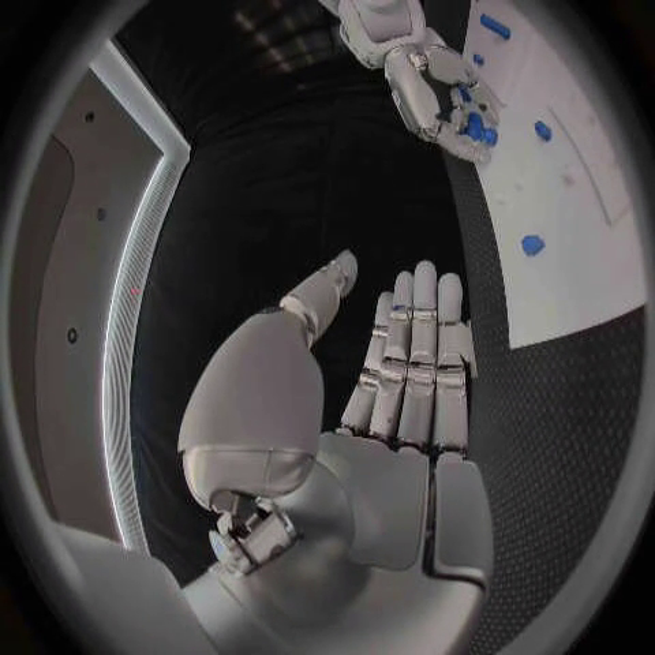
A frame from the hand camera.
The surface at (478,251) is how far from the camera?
255 millimetres
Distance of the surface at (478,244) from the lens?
253 millimetres
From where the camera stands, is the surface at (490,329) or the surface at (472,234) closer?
the surface at (490,329)
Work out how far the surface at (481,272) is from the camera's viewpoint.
250 millimetres
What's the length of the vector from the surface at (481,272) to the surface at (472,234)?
66 millimetres
